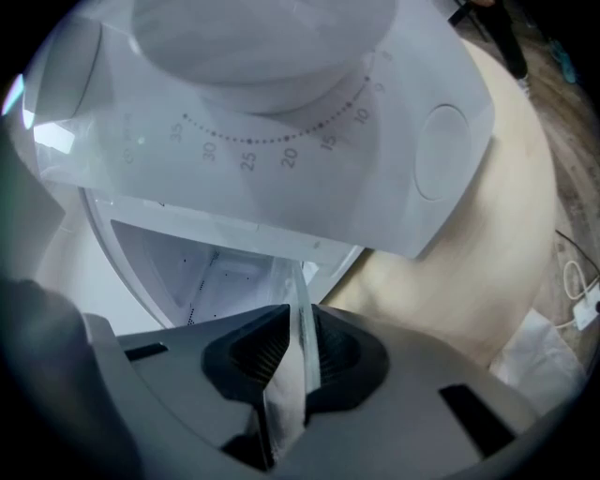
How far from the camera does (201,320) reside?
0.804 ft

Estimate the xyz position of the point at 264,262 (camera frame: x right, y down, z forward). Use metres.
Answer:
(-0.119, 0.093, 0.444)

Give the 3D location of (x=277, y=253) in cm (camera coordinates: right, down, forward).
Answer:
(-1.6, 1.3, 9.6)

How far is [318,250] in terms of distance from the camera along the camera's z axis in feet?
0.325

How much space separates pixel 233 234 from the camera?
0.274 feet

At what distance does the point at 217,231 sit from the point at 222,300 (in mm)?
322

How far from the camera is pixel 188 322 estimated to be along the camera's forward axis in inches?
8.87

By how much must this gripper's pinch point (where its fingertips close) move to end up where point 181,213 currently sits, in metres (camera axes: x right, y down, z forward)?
(-0.064, -0.065, -0.038)

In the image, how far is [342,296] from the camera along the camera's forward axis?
13.3cm

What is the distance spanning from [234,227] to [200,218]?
22 millimetres

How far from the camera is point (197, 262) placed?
32.0 centimetres

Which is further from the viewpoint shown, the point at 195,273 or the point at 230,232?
the point at 195,273

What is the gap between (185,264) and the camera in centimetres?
26.9

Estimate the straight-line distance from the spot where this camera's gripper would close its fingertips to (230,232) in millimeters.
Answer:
70

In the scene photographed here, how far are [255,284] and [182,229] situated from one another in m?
0.347

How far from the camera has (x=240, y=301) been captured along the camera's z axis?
331mm

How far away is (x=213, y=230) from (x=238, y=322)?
57 mm

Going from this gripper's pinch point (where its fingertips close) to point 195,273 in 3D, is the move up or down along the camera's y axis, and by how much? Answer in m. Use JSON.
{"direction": "down", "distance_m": 0.047}

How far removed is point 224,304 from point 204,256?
0.146 meters

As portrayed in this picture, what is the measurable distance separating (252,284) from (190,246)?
0.637ft

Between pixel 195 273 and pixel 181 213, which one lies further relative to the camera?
pixel 195 273

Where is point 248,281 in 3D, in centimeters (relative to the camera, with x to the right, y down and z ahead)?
(-15.2, 13.7, 38.3)

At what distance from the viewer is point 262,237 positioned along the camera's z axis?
0.285 feet

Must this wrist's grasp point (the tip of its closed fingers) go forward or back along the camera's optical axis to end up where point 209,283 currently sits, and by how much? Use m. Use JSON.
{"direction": "forward", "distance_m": 0.219}
